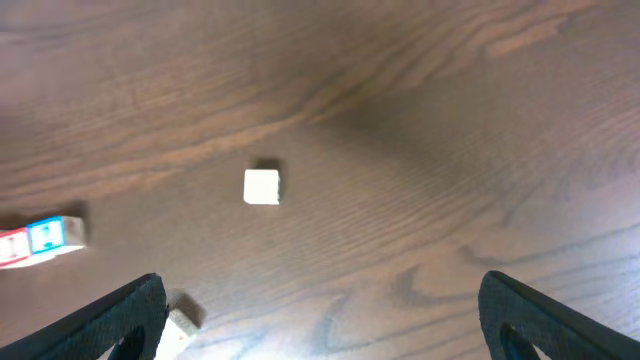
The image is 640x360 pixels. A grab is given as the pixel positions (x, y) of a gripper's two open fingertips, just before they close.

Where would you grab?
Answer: [[239, 190], [289, 190]]

